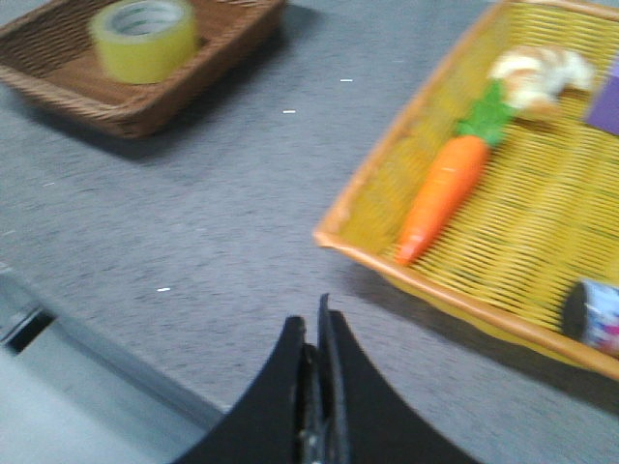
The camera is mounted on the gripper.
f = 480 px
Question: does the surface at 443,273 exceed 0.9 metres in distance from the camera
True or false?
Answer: false

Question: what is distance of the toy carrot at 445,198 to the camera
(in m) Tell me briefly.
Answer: Looks like 0.378 metres.

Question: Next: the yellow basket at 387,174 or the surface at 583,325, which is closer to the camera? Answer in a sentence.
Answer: I'd say the surface at 583,325.

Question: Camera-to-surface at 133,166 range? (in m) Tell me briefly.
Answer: Close to 0.467 metres.

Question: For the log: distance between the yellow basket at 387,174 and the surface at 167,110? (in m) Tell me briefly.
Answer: Looks like 0.238 metres.

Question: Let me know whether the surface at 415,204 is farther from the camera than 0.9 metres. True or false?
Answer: false

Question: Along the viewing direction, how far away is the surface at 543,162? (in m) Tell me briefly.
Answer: Somewhere near 0.438 metres.

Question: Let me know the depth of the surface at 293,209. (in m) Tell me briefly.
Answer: Estimated at 0.424 metres.

